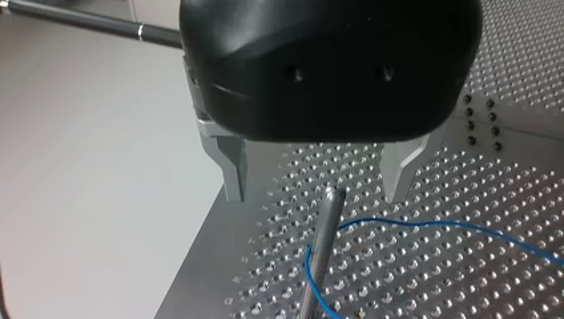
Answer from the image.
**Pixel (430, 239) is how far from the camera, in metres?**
The camera is 0.381 metres from pixel (430, 239).

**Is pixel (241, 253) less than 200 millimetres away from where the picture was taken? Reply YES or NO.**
NO

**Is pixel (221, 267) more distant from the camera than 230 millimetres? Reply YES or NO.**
YES

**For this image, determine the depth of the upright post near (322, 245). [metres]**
Maybe 0.225 metres.

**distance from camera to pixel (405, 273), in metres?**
It's 0.355 metres away.

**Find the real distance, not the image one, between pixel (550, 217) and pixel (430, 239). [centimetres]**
13.7 centimetres or so.

